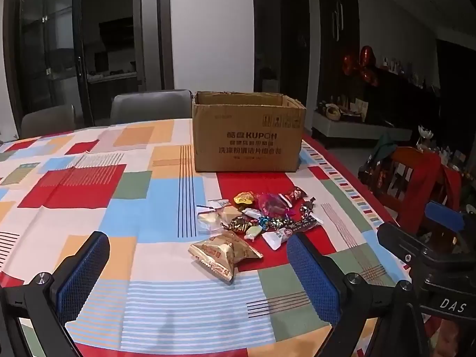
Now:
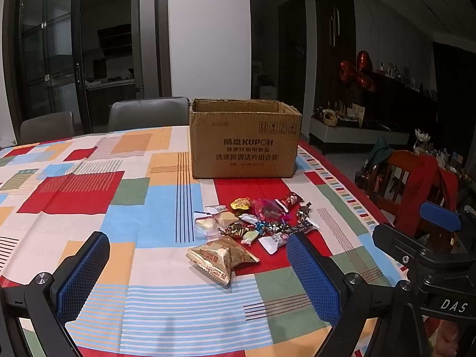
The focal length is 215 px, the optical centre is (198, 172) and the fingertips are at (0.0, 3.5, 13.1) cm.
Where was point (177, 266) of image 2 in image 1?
[179, 261]
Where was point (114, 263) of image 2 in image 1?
[115, 259]
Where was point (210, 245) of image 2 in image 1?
[212, 240]
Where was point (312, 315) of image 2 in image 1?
[314, 314]
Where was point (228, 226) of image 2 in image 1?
[231, 220]
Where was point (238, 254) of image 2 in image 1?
[242, 250]
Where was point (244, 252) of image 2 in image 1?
[248, 247]
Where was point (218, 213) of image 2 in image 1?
[221, 207]
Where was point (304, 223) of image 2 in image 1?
[308, 218]
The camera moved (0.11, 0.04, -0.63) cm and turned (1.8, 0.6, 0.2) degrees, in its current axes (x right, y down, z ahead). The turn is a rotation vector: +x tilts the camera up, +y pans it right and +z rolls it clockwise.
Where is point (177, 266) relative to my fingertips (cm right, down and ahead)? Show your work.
Same point in image 1: (179, 261)
Lens distortion: small
Without the rotation = (179, 261) rotated by (-1.8, -0.6, -0.2) degrees = (177, 269)
Parallax in y = 269 - 266 = 3 px, too small to triangulate
Depth ≈ 27.7 cm
Right of the camera ≈ -2.9 cm
Down from the camera ≈ 13.0 cm
Offset = (right, down, depth) - fingertips = (-2.9, 13.0, 27.7) - (0.0, 3.5, 13.1) = (-2.9, 9.5, 14.6) cm
Between the fingers? no
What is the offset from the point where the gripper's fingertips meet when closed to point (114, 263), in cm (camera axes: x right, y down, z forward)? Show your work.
Same point in image 1: (115, 259)
Lens distortion: too large to triangulate
Depth ≈ 27.6 cm
Right of the camera ≈ -12.2 cm
Down from the camera ≈ 13.3 cm
Offset = (right, down, depth) - fingertips = (-12.2, 13.3, 27.6) - (0.0, 3.5, 13.1) = (-12.2, 9.8, 14.5) cm
Between the fingers? no
